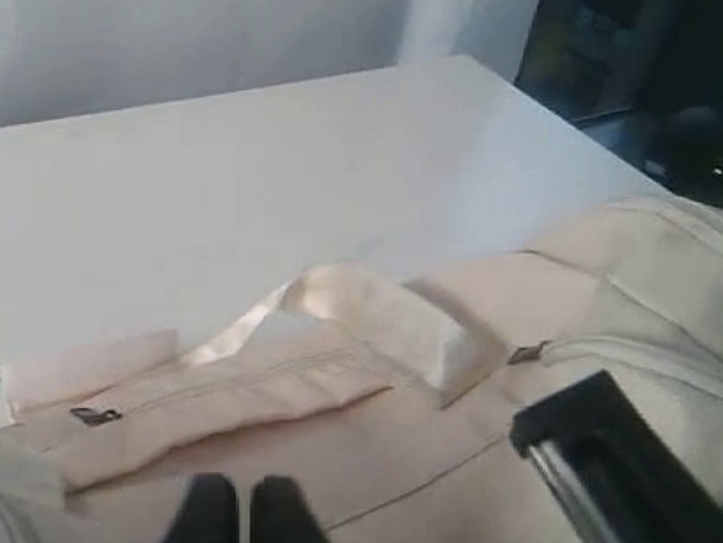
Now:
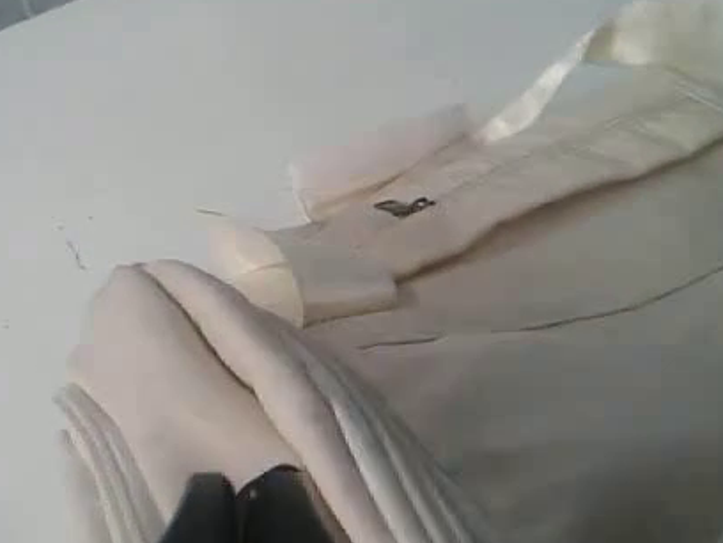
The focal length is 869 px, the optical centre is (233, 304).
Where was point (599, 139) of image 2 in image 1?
[274, 380]
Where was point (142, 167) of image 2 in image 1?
out of view
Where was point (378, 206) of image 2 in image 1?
[73, 412]
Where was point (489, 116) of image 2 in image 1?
[200, 343]
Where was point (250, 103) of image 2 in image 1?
out of view
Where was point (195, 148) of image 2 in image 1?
out of view
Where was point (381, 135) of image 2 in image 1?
[96, 342]
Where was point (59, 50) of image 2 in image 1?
out of view
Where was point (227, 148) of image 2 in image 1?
out of view
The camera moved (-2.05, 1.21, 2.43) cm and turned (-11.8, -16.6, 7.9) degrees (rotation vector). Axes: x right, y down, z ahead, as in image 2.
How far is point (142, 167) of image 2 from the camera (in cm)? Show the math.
Same point in image 1: out of view, so can't triangulate
Depth by eye ≈ 57.6 cm
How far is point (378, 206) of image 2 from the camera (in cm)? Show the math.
Same point in image 1: (73, 412)
Lens distortion: small
With the camera's turn undone = (73, 412) rotated by (11.8, 16.6, -7.9) degrees = (331, 235)
Disparity in x = 331 − 378 = -47 px
Pixels from centre = 331 − 233 = 98 px
Depth = (focal length × move right − pixels from centre × move ahead) / disparity = (869 × (-2.05) − 98 × 2.43) / (-47) = (-1781.45 − 238.14) / (-47) = -2019.59 / (-47) = 43.0 cm
